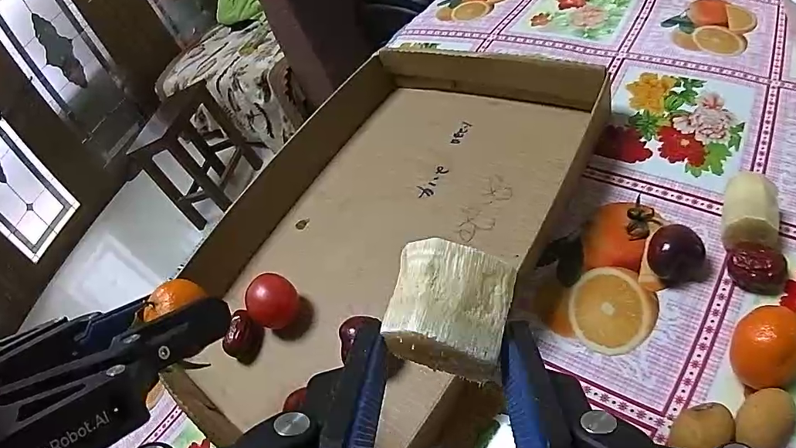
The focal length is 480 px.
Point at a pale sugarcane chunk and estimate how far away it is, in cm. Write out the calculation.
Location: (448, 300)
Endpoints: (434, 369), (469, 246)
Size in pixels = sqrt((469 - 434)^2 + (369 - 246)^2) = 128 px
True size ≈ 3.3 cm
Depth = focal length * true size / size in pixels = 480 * 3.3 / 128 = 12.4 cm
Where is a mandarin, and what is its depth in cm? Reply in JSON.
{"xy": [767, 347], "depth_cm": 15.1}
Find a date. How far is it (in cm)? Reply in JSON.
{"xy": [757, 266], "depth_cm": 18.6}
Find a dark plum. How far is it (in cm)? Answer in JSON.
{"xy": [675, 252], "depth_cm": 20.5}
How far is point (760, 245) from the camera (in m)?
0.193
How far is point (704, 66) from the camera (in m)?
0.298
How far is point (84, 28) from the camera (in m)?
2.136
